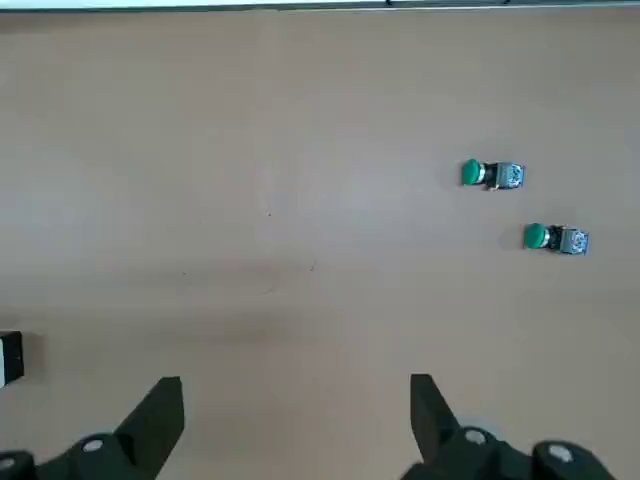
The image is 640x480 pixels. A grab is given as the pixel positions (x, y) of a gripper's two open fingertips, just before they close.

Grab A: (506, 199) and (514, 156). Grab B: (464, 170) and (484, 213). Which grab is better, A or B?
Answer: A

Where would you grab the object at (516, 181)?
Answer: [[490, 192], [499, 159]]

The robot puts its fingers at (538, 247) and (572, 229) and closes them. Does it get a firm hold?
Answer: No

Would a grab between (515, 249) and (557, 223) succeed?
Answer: No

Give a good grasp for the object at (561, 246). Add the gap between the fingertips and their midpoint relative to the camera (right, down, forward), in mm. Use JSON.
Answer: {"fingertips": [[551, 257], [559, 219]], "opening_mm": 58, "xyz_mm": [352, -5, 578]}

